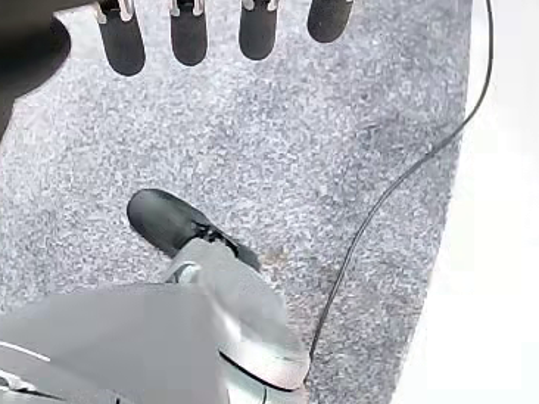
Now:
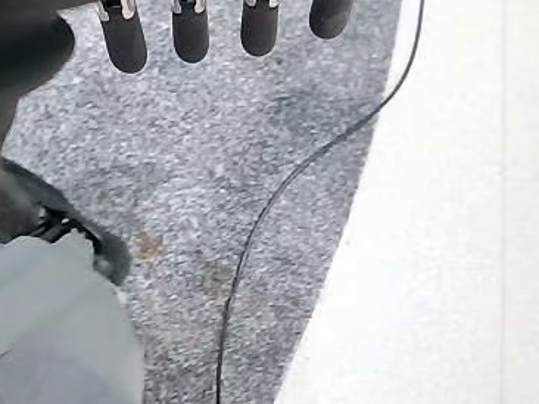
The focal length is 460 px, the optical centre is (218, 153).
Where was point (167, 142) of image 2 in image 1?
[278, 170]
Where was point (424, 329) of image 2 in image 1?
[537, 324]
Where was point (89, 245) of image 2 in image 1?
[228, 248]
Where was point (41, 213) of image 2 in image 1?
[193, 227]
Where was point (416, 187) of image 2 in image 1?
[509, 194]
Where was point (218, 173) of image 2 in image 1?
[323, 192]
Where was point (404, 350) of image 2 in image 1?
[518, 344]
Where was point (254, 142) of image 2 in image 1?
[350, 165]
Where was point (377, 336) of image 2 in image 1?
[489, 331]
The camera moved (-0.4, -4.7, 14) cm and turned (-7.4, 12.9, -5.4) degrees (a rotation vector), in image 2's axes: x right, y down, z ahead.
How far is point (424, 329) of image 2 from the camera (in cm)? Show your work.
Same point in image 1: (537, 324)
Lens distortion: small
Without the rotation = (537, 324) rotated by (7.4, -12.9, 5.4) degrees = (382, 265)
Parallax in y = 265 - 329 = -64 px
Pixels from centre = 265 - 153 = 112 px
Depth = (focal length × move down - pixels from centre × move ahead) / parallax = (460 × (-4.7) - 112 × 14) / (-64) = (-2162 - 1568) / (-64) = -3730 / (-64) = 58.3 cm
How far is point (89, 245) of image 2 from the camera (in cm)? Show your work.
Same point in image 1: (228, 248)
Lens distortion: small
Without the rotation = (228, 248) rotated by (7.4, -12.9, 5.4) degrees = (118, 184)
Parallax in y = 184 - 245 = -61 px
Pixels from centre = 184 - 153 = 31 px
Depth = (focal length × move down - pixels from centre × move ahead) / parallax = (460 × (-4.7) - 31 × 14) / (-61) = (-2162 - 434) / (-61) = -2596 / (-61) = 42.6 cm
